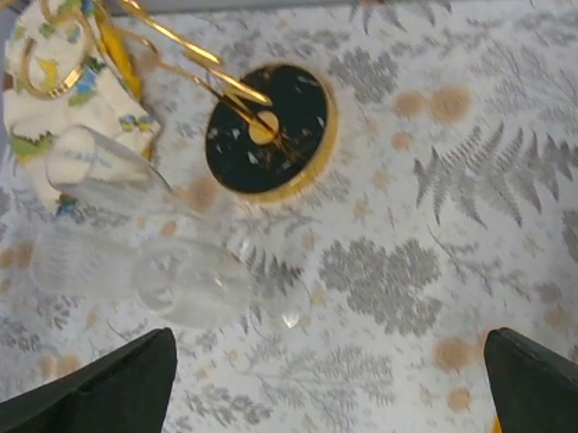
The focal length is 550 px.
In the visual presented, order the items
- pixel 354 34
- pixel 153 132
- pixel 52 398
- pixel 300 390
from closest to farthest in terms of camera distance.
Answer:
pixel 52 398 → pixel 300 390 → pixel 354 34 → pixel 153 132

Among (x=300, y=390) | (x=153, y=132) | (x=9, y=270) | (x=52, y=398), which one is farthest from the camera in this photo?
(x=9, y=270)

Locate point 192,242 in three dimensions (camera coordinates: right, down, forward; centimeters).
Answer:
(-7.0, 2.0, 41.0)

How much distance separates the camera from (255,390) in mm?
535

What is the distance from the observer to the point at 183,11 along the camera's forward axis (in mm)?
745

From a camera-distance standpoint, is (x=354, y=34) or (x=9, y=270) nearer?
(x=354, y=34)

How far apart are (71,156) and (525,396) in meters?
0.392

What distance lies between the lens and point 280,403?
0.519 m

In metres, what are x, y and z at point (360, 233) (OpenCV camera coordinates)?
(0.070, 0.017, 0.532)

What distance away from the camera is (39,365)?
68.1cm

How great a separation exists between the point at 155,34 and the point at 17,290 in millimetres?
381

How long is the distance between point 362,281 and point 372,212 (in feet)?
0.228

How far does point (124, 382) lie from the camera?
4.49 inches

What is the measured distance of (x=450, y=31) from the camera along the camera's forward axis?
1.805ft

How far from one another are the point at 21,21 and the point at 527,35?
67.8cm

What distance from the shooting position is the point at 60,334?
2.226 feet

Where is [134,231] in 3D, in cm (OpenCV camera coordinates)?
(-18.4, 2.0, 66.9)

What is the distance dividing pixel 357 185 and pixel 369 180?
1.4cm

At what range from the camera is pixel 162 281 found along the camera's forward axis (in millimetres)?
398

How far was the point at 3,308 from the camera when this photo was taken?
739 mm

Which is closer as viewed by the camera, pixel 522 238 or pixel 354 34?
pixel 522 238

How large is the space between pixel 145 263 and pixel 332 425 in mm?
229

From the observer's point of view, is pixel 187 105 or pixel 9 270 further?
pixel 9 270
